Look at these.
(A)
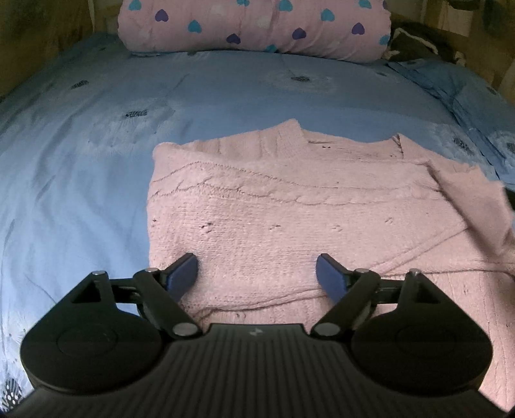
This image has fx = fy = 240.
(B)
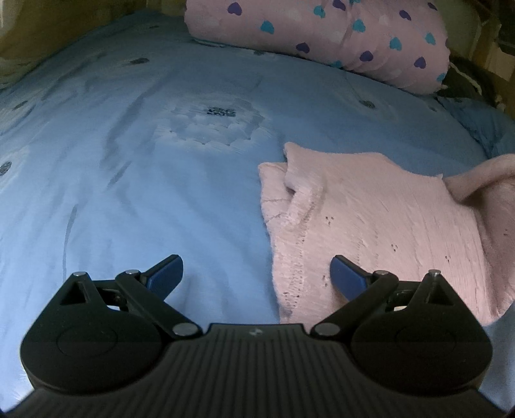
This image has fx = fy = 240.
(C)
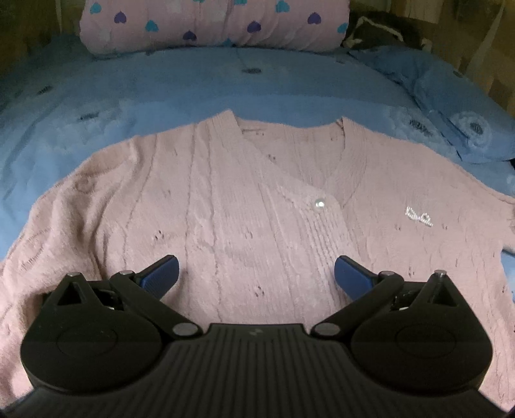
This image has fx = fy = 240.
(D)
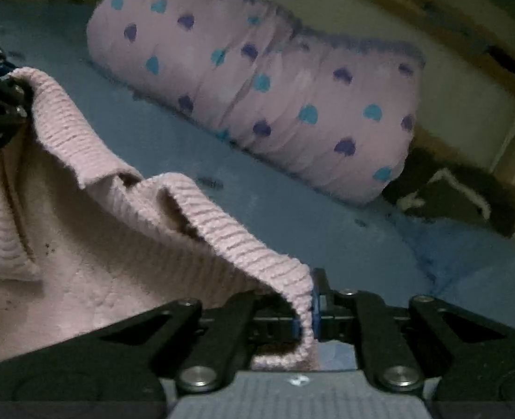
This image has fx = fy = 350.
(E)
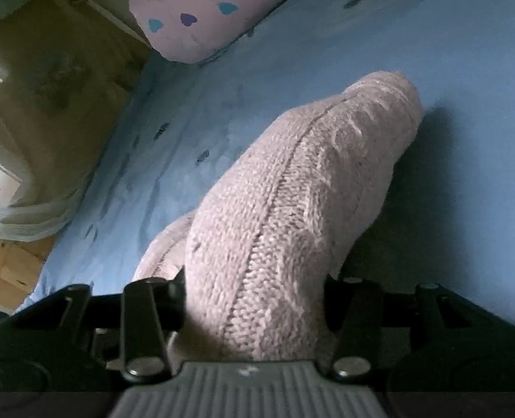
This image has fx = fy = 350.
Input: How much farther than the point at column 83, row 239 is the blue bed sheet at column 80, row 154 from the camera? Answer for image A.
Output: 8.3cm
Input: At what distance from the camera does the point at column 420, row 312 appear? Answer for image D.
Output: 7.9cm
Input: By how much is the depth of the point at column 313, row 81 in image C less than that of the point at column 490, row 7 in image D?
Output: 45.3cm
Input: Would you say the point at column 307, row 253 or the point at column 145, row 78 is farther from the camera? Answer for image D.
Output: the point at column 145, row 78
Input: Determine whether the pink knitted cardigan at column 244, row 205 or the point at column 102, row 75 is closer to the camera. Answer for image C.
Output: the pink knitted cardigan at column 244, row 205
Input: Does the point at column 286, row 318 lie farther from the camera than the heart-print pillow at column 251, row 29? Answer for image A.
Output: no
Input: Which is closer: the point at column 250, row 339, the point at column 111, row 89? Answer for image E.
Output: the point at column 250, row 339
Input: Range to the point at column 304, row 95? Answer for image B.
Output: 45.3cm
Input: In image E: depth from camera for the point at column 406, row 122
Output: 16.4cm
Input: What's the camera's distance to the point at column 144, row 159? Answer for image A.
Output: 26.0cm
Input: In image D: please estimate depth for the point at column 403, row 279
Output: 57.5cm
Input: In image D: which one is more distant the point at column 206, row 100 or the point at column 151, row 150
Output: the point at column 206, row 100
